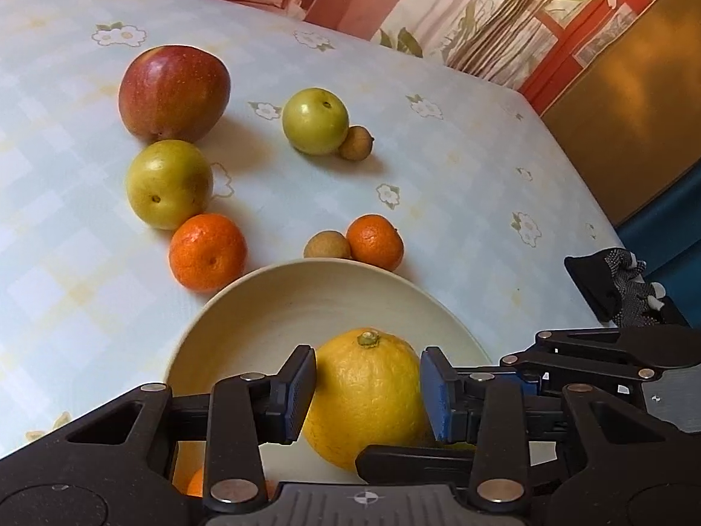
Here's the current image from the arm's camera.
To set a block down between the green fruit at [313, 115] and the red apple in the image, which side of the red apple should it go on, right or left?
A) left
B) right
B)
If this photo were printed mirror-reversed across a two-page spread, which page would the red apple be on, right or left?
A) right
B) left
A)
